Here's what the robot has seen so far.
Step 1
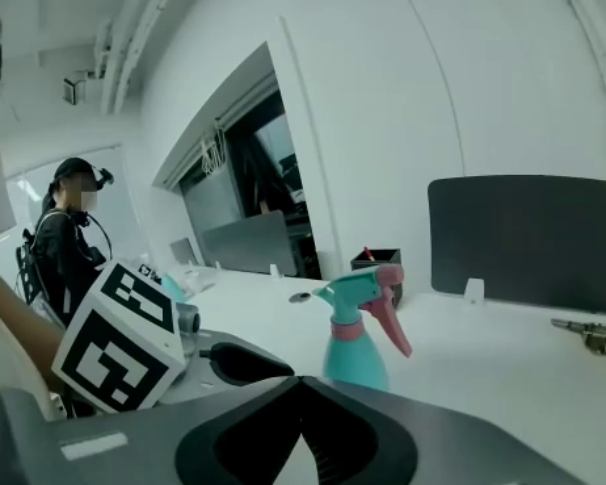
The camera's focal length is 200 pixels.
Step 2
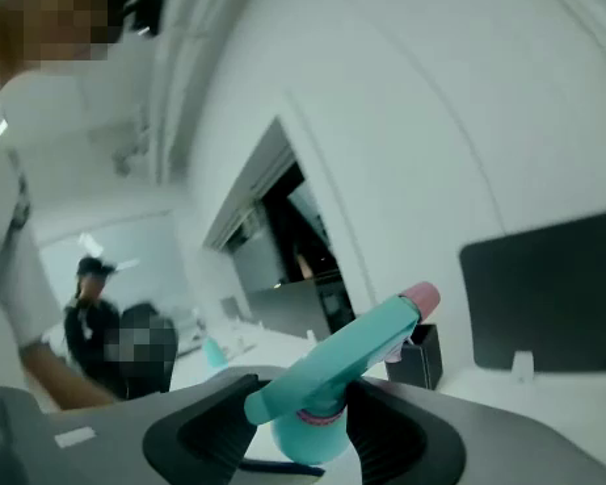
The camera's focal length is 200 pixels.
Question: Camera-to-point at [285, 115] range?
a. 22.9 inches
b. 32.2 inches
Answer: b

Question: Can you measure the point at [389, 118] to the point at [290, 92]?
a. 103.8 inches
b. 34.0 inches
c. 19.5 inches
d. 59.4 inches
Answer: c

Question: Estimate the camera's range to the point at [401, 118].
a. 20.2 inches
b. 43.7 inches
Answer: a

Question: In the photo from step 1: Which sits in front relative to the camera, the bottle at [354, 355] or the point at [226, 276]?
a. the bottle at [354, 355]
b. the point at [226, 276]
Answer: a

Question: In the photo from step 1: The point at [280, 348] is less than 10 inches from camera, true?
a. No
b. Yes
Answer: a

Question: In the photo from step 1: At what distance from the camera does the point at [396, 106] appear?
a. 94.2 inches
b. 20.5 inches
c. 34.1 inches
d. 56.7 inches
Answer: b

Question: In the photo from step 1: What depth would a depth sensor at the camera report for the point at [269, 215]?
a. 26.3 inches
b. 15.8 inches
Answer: a

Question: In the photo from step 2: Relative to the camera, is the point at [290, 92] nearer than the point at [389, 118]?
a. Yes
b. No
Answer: b

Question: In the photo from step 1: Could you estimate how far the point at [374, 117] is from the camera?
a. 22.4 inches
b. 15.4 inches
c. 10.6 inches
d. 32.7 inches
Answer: a

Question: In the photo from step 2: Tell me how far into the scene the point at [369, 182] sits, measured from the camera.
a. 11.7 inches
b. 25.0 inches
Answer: b

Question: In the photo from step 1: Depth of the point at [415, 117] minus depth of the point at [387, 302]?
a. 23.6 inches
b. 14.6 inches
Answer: b

